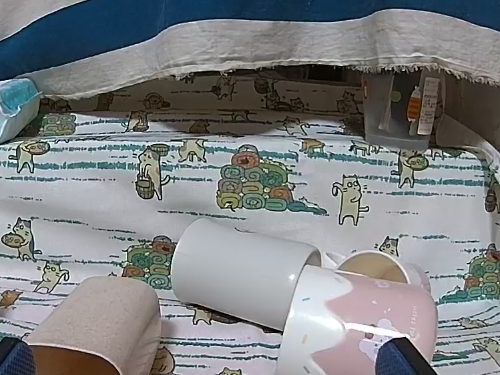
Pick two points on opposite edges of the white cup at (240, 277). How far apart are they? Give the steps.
True size ≈ 7.3 cm
Edges: (230, 315), (254, 232)
Size in pixels = sqrt((254 - 230)^2 + (315 - 232)^2) = 86 px
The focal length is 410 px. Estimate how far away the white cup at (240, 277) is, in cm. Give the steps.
Distance = focal length * true size / size in pixels = 410 * 7.3 / 86 = 34.8 cm
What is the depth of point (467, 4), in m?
0.283
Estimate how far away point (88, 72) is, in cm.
43.0
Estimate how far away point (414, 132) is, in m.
0.373
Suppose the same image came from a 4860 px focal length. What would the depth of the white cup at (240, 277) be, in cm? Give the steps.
Distance = focal length * true size / size in pixels = 4860 * 7.3 / 86 = 412.5 cm
